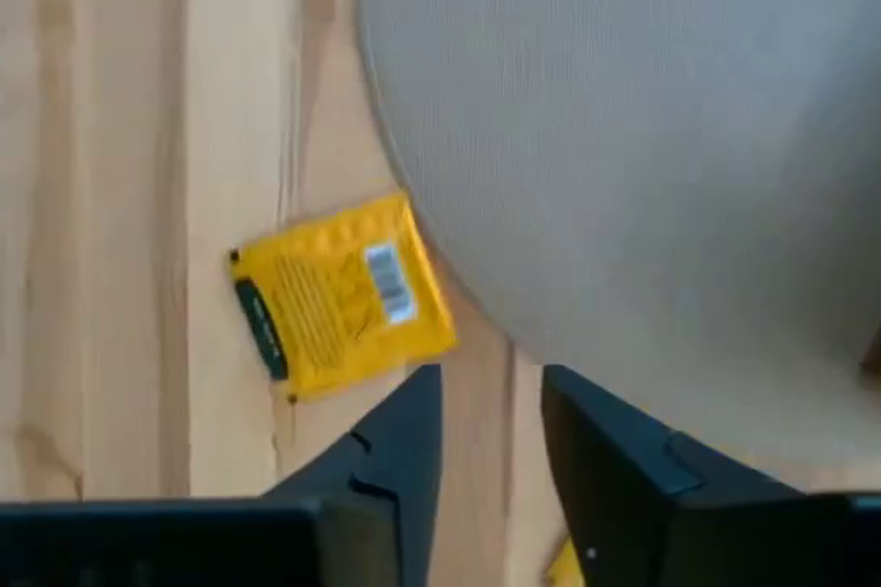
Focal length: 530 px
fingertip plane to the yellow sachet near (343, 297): 9.5 cm
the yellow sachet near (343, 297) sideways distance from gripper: left by 5.1 cm
